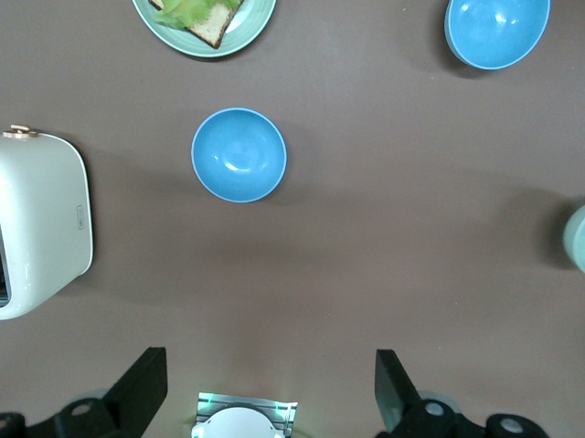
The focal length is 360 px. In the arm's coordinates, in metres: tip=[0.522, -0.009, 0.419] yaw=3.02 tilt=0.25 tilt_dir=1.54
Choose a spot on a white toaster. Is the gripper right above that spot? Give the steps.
White toaster: at (46, 214)
Going straight down, the gripper lands at: (281, 182)
Gap right in the picture ≈ -0.307 m
Gap up in the picture ≈ -0.021 m
Picture right, in the arm's axes = (cos(yaw), sin(yaw)) = (cos(3.02), sin(3.02)) = (-0.993, 0.121)
Picture up, in the arm's axes = (-sin(yaw), cos(yaw)) = (-0.121, -0.993)
Move = gap right × picture right + gap up × picture up = -0.307 × (-0.993, 0.121) + (-0.021) × (-0.121, -0.993) = (0.307, -0.016) m
Target = tip + move = (0.522, -0.009) + (0.307, -0.016) = (0.829, -0.025) m
Length of the move = √(0.307² + (-0.016)²) = 0.307 m
Lined up (within 0.02 m)? 0.307 ≥ 0.02, so no
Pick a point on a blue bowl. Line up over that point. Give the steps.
Blue bowl: at (239, 151)
Going straight down, the gripper lands at: (281, 182)
Gap right in the picture ≈ -0.065 m
Gap up in the picture ≈ 0.040 m
Picture right, in the arm's axes = (cos(yaw), sin(yaw)) = (cos(3.02), sin(3.02)) = (-0.993, 0.121)
Picture up, in the arm's axes = (-sin(yaw), cos(yaw)) = (-0.121, -0.993)
Move = gap right × picture right + gap up × picture up = -0.065 × (-0.993, 0.121) + 0.040 × (-0.121, -0.993) = (0.060, -0.048) m
Target = tip + move = (0.522, -0.009) + (0.060, -0.048) = (0.582, -0.057) m
Length of the move = √(0.060² + (-0.048)²) = 0.077 m
Lined up to begin with (within 0.02 m)? 0.077 ≥ 0.02, so no
